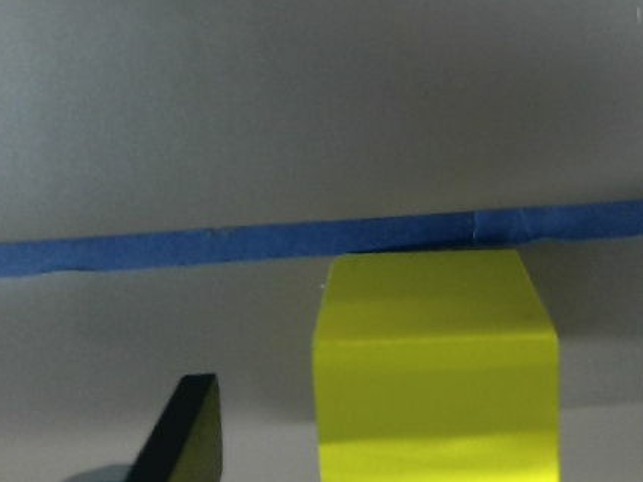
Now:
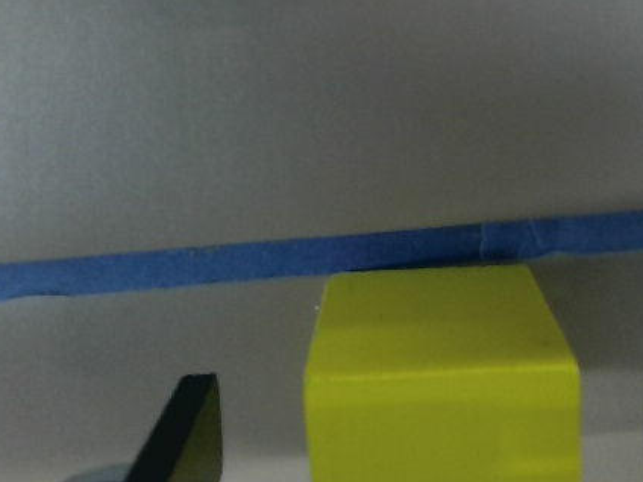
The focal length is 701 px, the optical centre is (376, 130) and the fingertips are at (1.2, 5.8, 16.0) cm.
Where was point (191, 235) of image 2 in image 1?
[209, 217]
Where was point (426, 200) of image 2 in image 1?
[425, 189]
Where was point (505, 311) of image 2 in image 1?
[494, 286]
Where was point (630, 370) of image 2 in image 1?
[608, 348]
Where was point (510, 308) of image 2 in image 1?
[499, 287]
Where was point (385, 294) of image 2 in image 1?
[386, 271]
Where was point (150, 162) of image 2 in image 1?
[172, 150]
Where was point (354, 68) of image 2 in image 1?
[360, 66]
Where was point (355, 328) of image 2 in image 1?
[360, 298]
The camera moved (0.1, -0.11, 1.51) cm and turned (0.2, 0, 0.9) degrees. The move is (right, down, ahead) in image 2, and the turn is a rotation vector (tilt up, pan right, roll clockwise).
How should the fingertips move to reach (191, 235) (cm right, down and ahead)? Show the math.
Same point in image 1: (209, 217)
Lens distortion: small
Without the rotation = (209, 217) rotated by (-0.2, 0, -0.9) degrees = (210, 222)
Parallax in x = 210 − 191 = 19 px
Pixels from centre = 210 − 376 = -166 px
Depth = (focal length × move right − pixels from centre × move ahead) ÷ parallax = (701 × 0.1 − (-166) × 1.51) ÷ 19 = (70.1 − (-250.66)) ÷ 19 = 320.76 ÷ 19 = 16.9 cm
Right of the camera = (x − centre x) × depth ÷ focal length = (191 − 376) × 16.9 ÷ 701 = -4.5 cm
Down from the camera = (y − centre y) × depth ÷ focal length = (235 − 130) × 16.9 ÷ 701 = 2.5 cm
From the fingertips = (right, down, depth) − fingertips = (-4.5, 2.5, 16.9) − (1.2, 5.8, 16.0) = (-5.7, -3.3, 0.9) cm
If I closed now, would that point be between the fingertips? no
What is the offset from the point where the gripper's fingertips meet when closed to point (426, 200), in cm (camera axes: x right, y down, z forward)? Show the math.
Same point in image 1: (425, 189)
Lens distortion: small
Without the rotation = (425, 189) rotated by (-0.2, 0, -0.9) degrees = (426, 191)
Parallax in y = 191 − 200 = -9 px, too small to triangulate
Depth by eye ≈ 17.2 cm
Right of the camera = (x − centre x) × depth ÷ focal length = (426 − 376) × 17.2 ÷ 701 = 1.2 cm
Down from the camera = (y − centre y) × depth ÷ focal length = (200 − 130) × 17.2 ÷ 701 = 1.7 cm
From the fingertips = (right, down, depth) − fingertips = (1.2, 1.7, 17.2) − (1.2, 5.8, 16.0) = (0.0, -4.1, 1.2) cm
If I closed now, would that point be between the fingertips? no
